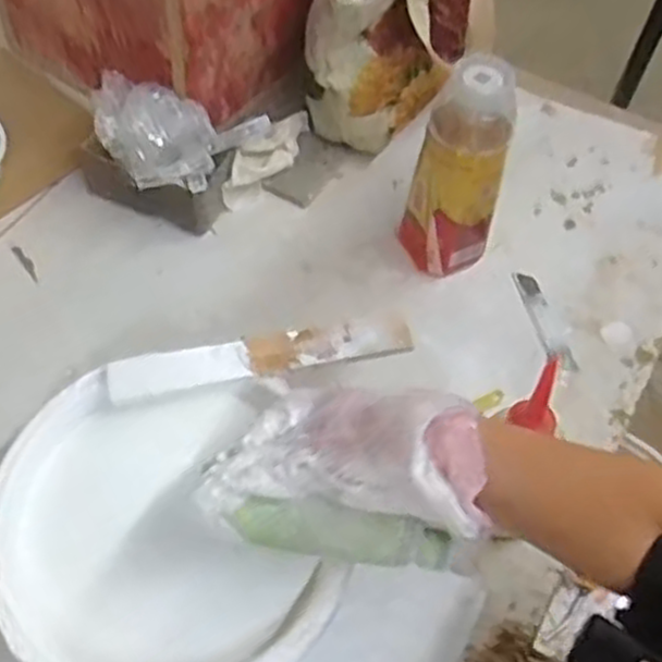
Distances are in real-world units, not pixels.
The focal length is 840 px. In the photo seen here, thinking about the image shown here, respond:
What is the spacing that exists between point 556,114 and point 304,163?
0.887 feet

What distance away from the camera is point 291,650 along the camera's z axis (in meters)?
0.47

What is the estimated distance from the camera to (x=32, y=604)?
1.563 ft

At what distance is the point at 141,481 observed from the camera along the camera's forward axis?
0.52 metres

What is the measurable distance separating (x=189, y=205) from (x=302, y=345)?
214 millimetres

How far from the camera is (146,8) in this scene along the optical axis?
66.0 cm

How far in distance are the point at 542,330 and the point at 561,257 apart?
8.0cm

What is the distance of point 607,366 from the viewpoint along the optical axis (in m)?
0.68

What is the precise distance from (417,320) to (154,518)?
0.951ft

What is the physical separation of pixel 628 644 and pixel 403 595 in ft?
0.56

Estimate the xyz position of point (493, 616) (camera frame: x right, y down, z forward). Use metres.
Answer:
(0.109, 0.191, 0.570)

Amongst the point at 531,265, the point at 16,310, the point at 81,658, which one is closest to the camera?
the point at 81,658

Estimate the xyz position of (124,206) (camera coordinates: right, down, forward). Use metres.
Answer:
(-0.186, -0.112, 0.750)

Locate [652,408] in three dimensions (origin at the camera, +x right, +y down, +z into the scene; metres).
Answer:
(0.524, 0.127, 1.398)

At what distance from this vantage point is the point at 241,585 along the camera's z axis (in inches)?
19.77

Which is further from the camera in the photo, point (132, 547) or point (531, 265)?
point (531, 265)

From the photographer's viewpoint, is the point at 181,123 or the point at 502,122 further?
the point at 181,123

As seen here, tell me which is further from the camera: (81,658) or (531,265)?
(531,265)

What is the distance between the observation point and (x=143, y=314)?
68.7cm

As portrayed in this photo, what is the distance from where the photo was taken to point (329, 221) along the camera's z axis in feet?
2.46

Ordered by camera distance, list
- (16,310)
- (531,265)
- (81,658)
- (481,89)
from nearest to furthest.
(81,658) → (481,89) → (16,310) → (531,265)

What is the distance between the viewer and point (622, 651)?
403 millimetres

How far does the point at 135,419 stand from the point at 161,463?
1.31 inches
